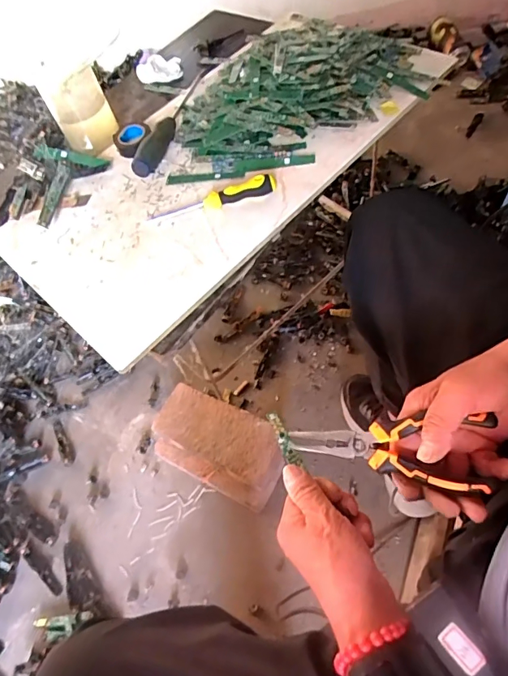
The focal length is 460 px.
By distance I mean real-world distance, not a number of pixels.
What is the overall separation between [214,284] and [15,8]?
118.9 centimetres

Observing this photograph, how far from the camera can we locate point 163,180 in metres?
0.57

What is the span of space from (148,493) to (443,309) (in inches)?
24.42

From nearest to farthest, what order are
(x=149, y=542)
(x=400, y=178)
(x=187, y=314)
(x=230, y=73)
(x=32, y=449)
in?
1. (x=187, y=314)
2. (x=230, y=73)
3. (x=149, y=542)
4. (x=32, y=449)
5. (x=400, y=178)

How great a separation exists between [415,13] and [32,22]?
0.98 meters

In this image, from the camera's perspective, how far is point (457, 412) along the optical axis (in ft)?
1.11

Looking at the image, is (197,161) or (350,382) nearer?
(197,161)

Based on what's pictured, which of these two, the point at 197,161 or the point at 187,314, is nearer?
the point at 187,314

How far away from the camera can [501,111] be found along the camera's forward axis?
1.04 meters

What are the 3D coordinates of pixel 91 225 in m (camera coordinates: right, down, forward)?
(-0.197, -0.136, 0.551)

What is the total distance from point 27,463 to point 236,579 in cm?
44.7

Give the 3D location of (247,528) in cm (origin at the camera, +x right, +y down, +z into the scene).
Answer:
(-1.0, 31.9, 76.6)

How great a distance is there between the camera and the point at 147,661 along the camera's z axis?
0.31 metres

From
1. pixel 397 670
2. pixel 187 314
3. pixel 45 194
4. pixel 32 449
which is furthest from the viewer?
pixel 32 449

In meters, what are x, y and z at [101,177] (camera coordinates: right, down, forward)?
(-0.200, -0.211, 0.594)

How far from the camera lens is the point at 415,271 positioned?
1.481ft

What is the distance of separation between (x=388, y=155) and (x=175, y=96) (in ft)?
1.89

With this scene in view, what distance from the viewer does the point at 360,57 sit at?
0.59 meters

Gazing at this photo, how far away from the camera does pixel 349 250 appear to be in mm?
503

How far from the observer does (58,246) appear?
54.3 cm

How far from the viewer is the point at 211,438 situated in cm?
76.1

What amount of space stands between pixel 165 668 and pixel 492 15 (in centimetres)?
136.1

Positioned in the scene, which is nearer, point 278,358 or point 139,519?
point 139,519
